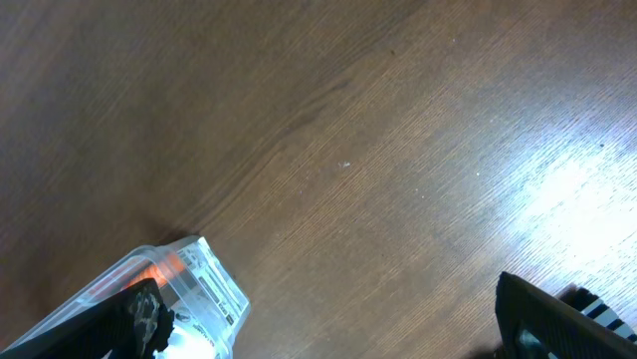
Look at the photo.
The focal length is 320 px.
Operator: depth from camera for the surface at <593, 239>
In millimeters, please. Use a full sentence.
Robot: The distance between the lens and the surface at <593, 239> is 322 mm.
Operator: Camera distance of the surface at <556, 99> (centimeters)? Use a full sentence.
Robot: Relative to the camera, the surface at <556, 99> sits at a depth of 31.6 cm.
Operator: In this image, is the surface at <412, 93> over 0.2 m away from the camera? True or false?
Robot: True.
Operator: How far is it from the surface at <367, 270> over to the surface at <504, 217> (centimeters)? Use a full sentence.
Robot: distance from the surface at <367, 270> to the surface at <504, 217> is roughly 15.2 cm
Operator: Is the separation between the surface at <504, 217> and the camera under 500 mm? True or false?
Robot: True.
